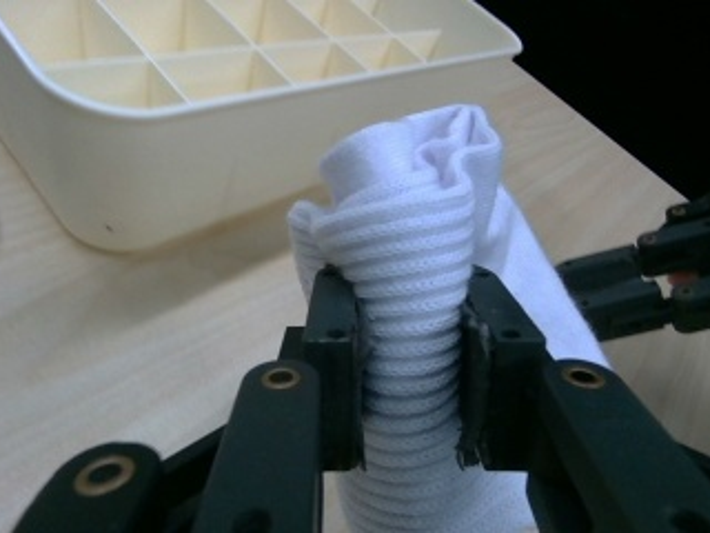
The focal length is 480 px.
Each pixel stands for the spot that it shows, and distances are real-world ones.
- the spot at [688, 398] distance from the spot at [116, 76]: 0.340m.
- the spot at [577, 232] distance from the spot at [94, 305]: 0.309m.
- the spot at [129, 225] distance from the spot at [380, 465]: 0.142m.
- front-most of the spot at [688, 398], the spot at [129, 225]: The spot at [129, 225].
